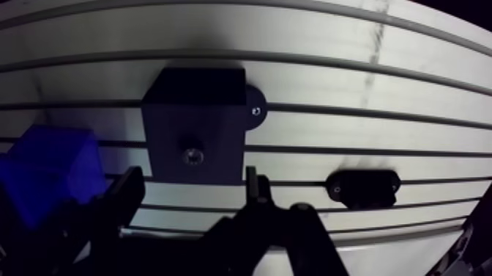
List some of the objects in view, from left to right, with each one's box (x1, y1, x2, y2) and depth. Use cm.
- blue translucent cube: [0, 126, 107, 228]; 21.4 cm
- black box: [141, 68, 247, 185]; 19.3 cm

